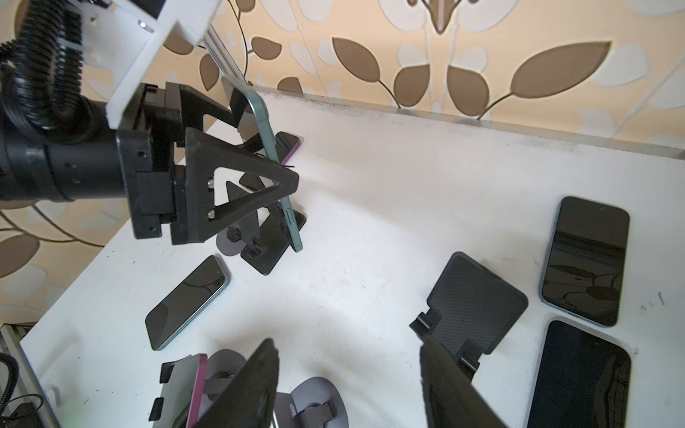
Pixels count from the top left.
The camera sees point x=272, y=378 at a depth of 9.1 centimeters.
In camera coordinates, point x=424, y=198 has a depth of 40.9 centimeters.
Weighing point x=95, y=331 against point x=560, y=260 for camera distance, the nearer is point x=560, y=260.
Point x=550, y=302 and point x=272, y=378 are 34.0 centimeters apart.
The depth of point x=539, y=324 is 29.4 centimeters.
